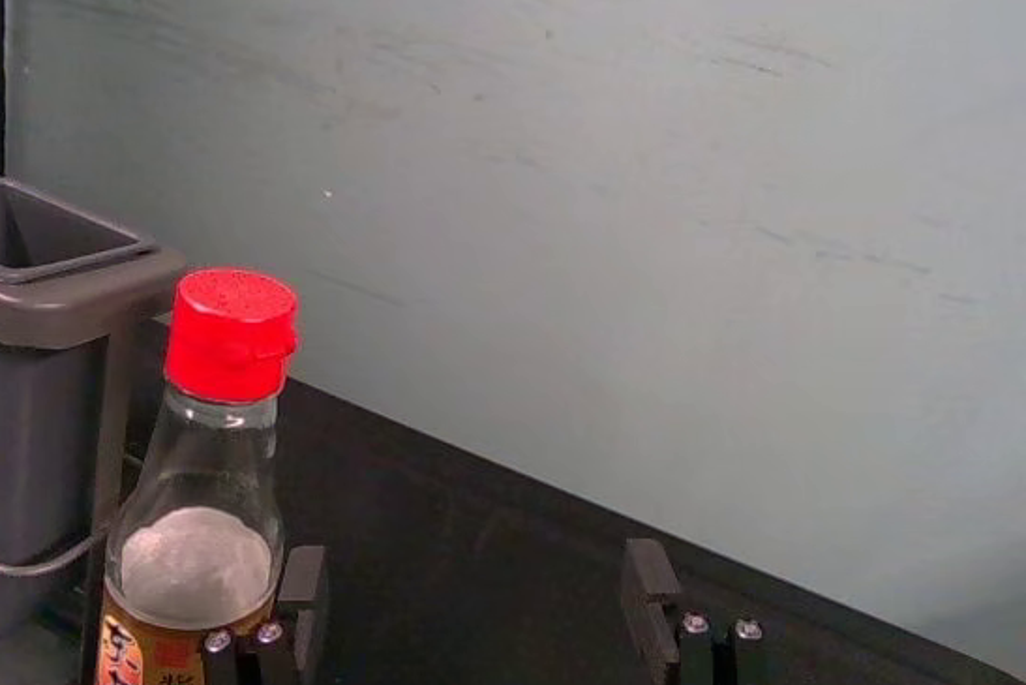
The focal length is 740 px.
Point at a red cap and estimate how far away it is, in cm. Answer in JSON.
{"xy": [231, 348], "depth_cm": 16.6}
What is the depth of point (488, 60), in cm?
68.4
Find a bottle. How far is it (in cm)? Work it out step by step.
Location: (194, 556)
Edges: (126, 502), (279, 516)
Span in the image = √((279 − 126)² + (516 − 502)²) = 154 px
True span ≈ 4.0 cm
Depth = focal length × true span / span in the image = 740 × 4.0 / 154 = 19.2 cm
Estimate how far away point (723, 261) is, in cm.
66.2
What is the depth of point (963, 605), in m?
0.673
